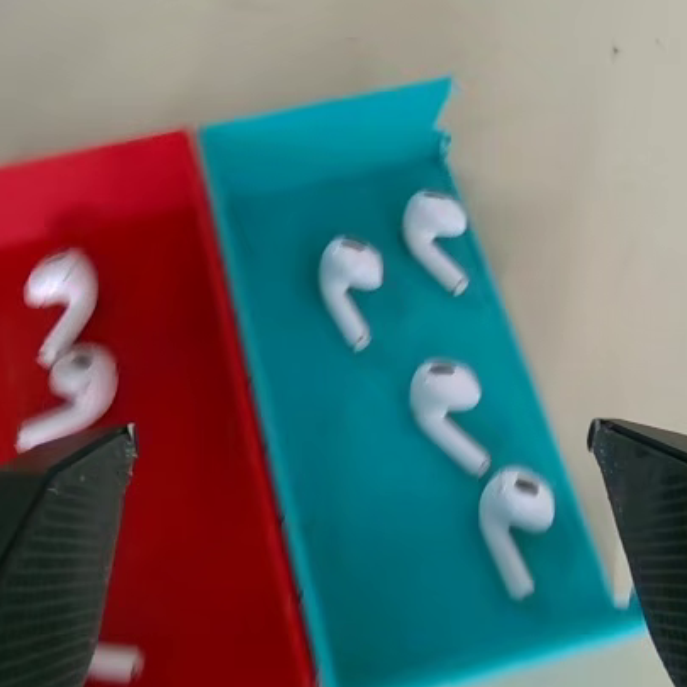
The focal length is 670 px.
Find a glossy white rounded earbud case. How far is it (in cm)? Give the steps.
Pixel: (518, 499)
Edges: (517, 467), (517, 597)
Size in pixels = 597 - 467 = 130 px
Real size ≈ 3.3 cm
Depth = focal length * real size / size in pixels = 670 * 3.3 / 130 = 17.0 cm
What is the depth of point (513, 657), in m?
0.150
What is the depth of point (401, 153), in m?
0.211
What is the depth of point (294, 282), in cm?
20.0
